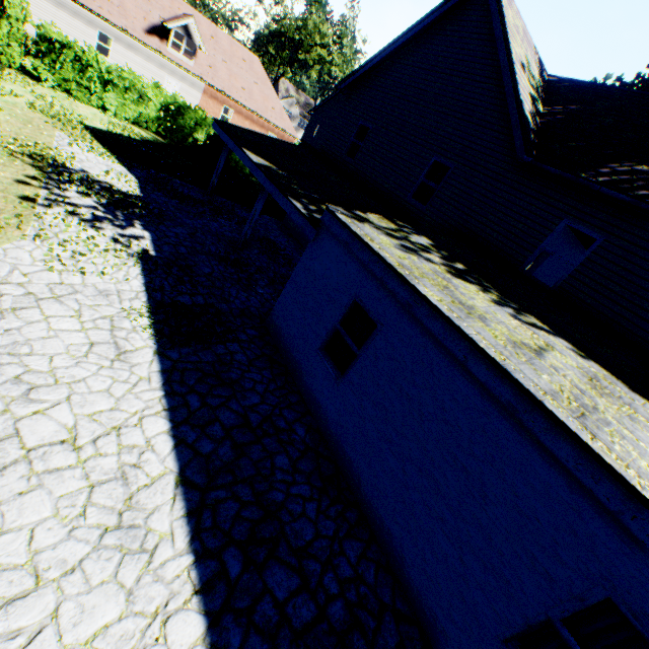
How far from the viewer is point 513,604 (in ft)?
12.5

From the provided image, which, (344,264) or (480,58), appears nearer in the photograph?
(344,264)

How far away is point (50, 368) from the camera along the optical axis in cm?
471

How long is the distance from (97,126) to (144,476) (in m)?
17.0

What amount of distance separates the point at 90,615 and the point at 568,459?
504 centimetres

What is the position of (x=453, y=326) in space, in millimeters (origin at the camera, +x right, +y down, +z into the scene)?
(1860, 22, 4668)

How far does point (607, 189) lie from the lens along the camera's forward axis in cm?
726

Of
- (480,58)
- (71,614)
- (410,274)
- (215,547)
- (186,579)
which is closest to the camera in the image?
(71,614)

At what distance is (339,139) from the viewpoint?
1541 cm

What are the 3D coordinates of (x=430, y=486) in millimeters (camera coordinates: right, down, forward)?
(1544, 2356, 4727)

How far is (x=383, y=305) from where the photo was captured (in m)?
5.79

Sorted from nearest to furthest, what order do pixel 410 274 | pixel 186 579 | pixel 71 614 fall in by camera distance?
pixel 71 614
pixel 186 579
pixel 410 274

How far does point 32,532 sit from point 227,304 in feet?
19.3

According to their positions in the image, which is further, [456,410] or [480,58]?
[480,58]

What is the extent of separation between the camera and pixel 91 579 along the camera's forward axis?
3242 millimetres

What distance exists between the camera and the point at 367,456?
18.5 ft

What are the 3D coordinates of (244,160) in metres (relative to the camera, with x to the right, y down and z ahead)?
(-2.67, -5.50, 10.90)

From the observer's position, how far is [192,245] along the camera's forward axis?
10.1 metres

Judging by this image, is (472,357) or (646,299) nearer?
(472,357)

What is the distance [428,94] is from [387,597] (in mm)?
14535

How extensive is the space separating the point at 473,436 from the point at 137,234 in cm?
939

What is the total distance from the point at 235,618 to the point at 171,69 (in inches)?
1446

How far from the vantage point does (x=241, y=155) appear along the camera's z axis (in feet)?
36.6
